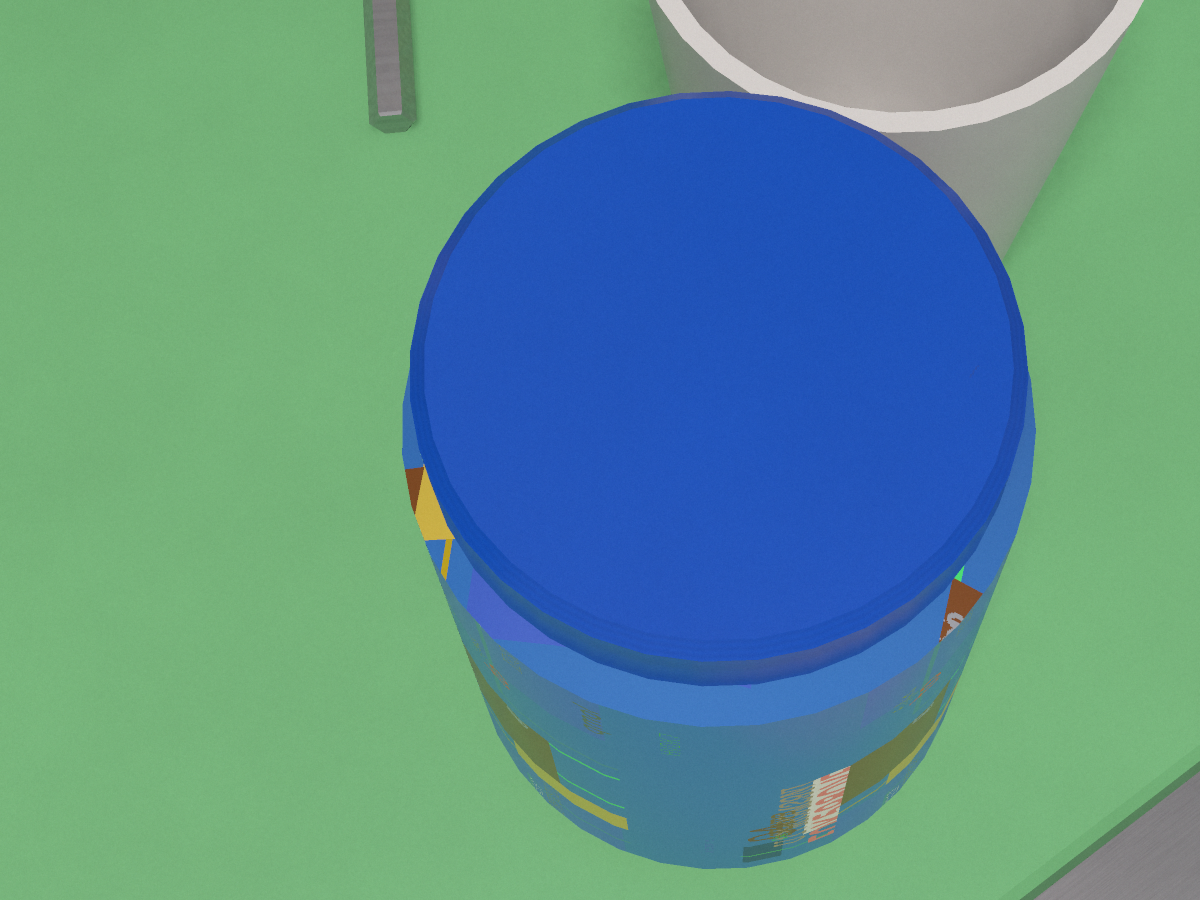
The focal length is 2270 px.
the jar located at 718,467 distance from the surface at 459,169 - 7 inches
straight-line distance the surface at 650,397 to the surface at 18,694 - 6 inches
measured depth of the jar located at 718,467 - 11 inches
range to the surface at 253,243 - 16 inches
real distance the surface at 303,501 to the surface at 253,243 - 2 inches
